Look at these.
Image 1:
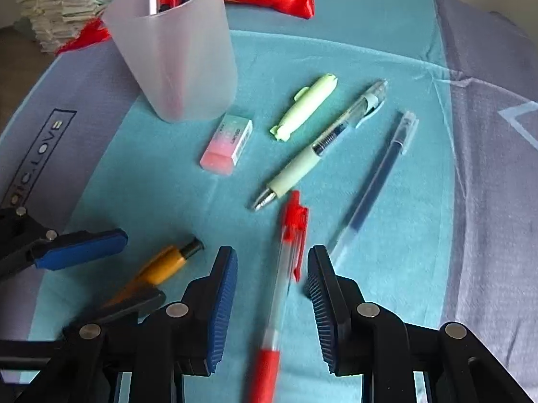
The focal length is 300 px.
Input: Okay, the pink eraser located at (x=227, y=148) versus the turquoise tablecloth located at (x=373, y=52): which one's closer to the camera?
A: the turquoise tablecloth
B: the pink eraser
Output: B
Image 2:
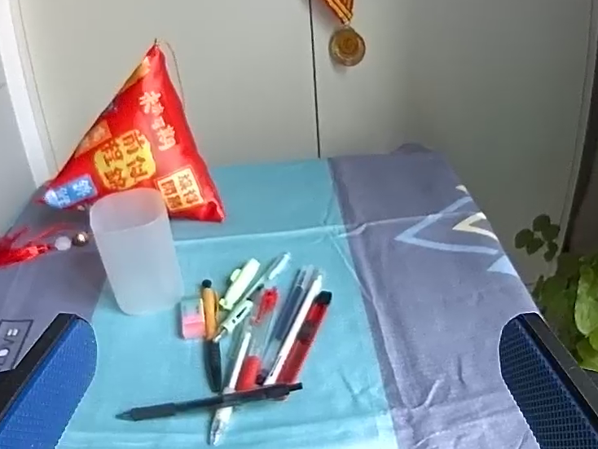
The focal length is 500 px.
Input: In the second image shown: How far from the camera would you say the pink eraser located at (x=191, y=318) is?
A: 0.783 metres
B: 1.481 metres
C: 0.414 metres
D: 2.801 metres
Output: C
